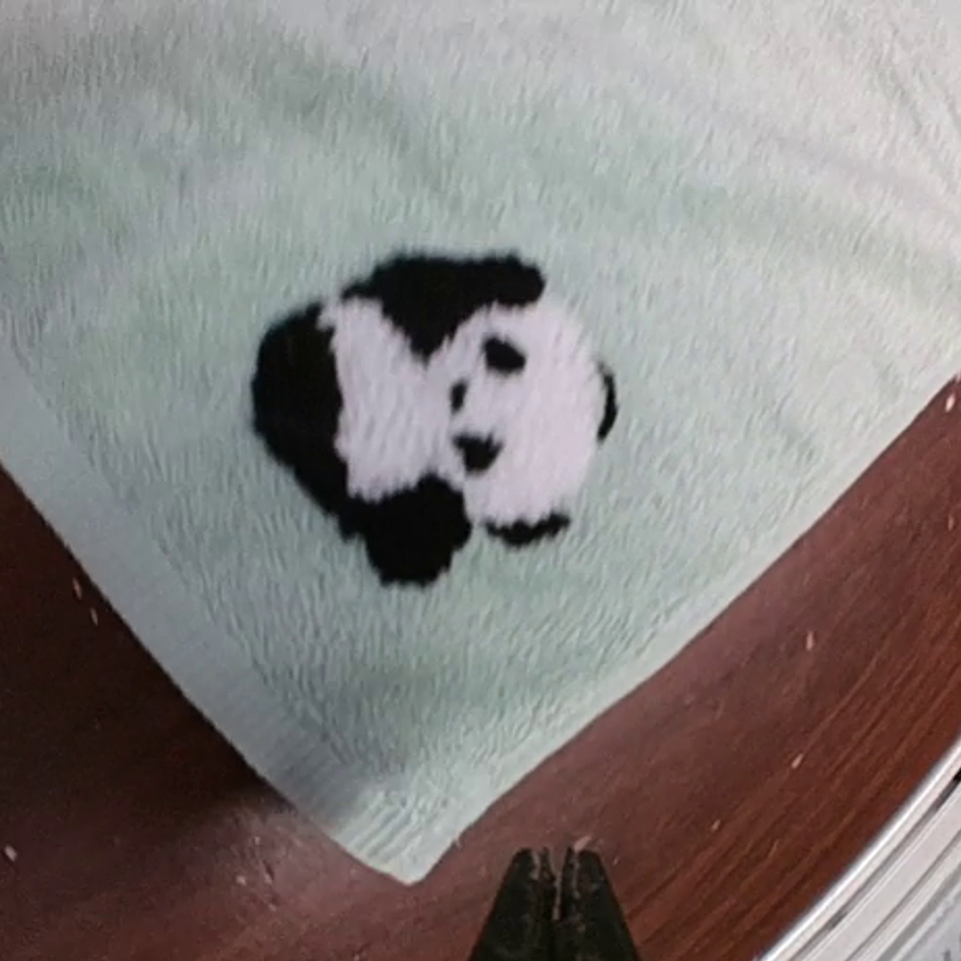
<question>From the camera, how far is the panda at column 434, row 403? Roughly is fine.</question>
<answer>120 mm.</answer>
<question>From the camera, how far is the towel at column 426, row 343? Roughly is fine.</question>
<answer>118 mm.</answer>
<question>Give your best guess for how wide the panda at column 434, row 403 is. Roughly is fine.</question>
<answer>58 mm.</answer>
<question>How much is the distance from the panda at column 434, row 403 to the towel at column 426, row 343? Roughly is fine.</question>
<answer>11 mm.</answer>
